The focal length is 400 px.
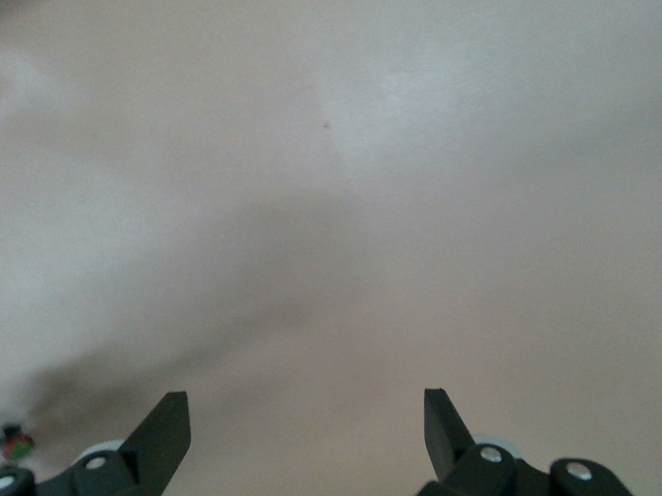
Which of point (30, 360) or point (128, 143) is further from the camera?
point (30, 360)

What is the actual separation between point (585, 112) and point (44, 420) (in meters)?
0.832

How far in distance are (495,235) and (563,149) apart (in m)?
0.131

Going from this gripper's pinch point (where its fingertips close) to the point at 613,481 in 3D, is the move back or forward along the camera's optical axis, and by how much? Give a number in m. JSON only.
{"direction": "back", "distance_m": 0.074}

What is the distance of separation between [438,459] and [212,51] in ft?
1.568

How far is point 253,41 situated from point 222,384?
1.461ft

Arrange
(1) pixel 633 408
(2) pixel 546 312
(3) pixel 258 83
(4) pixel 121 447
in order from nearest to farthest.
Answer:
(4) pixel 121 447 → (3) pixel 258 83 → (2) pixel 546 312 → (1) pixel 633 408

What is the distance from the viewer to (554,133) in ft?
1.594

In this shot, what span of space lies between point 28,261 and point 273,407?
14.89 inches

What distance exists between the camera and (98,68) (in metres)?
0.462

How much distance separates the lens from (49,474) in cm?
58.7

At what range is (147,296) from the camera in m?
0.527

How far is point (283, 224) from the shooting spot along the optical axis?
0.508m

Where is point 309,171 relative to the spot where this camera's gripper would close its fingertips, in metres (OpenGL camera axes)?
(-0.018, 0.156, -0.329)

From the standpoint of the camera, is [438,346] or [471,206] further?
[438,346]

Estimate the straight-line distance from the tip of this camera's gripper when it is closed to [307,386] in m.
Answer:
0.420

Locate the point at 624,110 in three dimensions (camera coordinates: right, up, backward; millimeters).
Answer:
(352, 169, -480)

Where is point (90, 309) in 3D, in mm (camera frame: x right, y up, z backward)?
(-325, -80, -530)

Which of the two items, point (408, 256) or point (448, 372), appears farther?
point (448, 372)

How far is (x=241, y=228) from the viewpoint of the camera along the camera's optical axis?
0.508m

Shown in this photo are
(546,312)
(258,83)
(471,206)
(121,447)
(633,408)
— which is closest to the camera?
(121,447)

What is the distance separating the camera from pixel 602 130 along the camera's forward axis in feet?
1.593

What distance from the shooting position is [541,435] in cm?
58.4

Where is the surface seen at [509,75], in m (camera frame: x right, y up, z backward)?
(0.208, 0.206, -0.470)

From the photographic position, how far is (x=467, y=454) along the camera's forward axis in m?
0.107

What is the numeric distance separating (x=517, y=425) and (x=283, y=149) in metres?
0.510

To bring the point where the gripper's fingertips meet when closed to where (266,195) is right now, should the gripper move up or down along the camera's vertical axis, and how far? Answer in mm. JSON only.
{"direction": "up", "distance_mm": 127}
